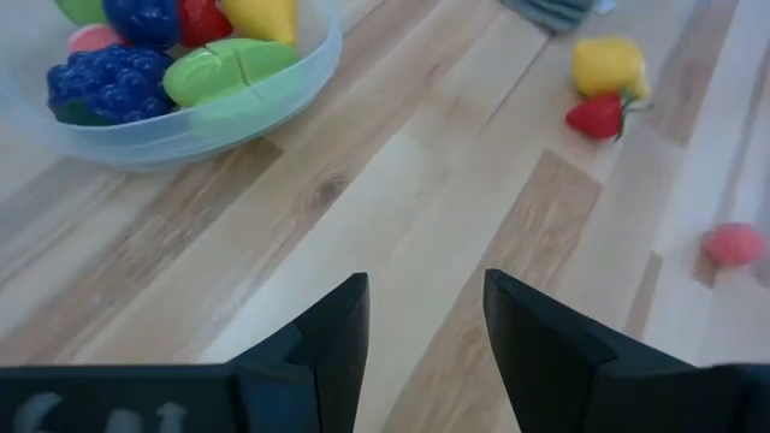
The lateral correction needed for the pink toy ball at (736, 244) is to the right.
The lateral correction needed for the bowl at (164, 142) is to the left.
Looking through the camera, the pink toy ball at (736, 244) is about 0.239 m away.
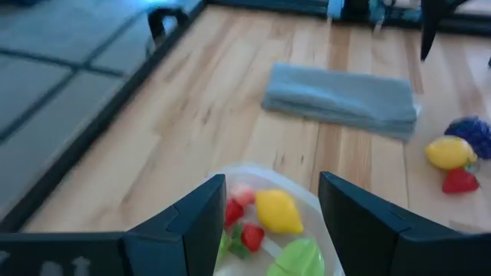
The lateral correction needed for the yellow lemon at (278, 215) is to the right.
The lateral correction needed for the red toy strawberry at (234, 211) is to the left.
Looking through the camera, the red toy strawberry at (234, 211) is about 0.278 m away.
